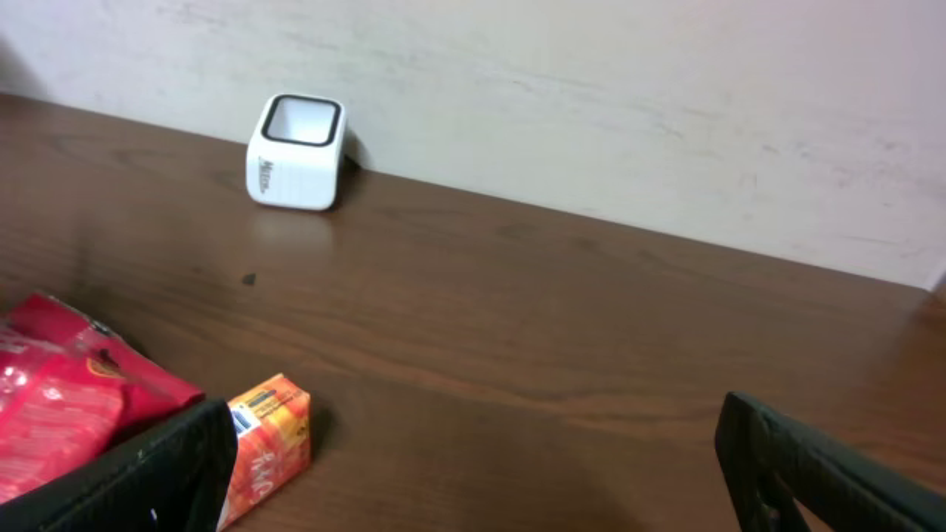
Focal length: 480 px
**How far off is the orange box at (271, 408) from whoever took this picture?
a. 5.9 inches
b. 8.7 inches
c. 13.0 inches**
b

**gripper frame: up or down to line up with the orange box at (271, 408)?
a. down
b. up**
a

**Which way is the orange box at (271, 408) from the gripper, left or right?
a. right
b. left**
b

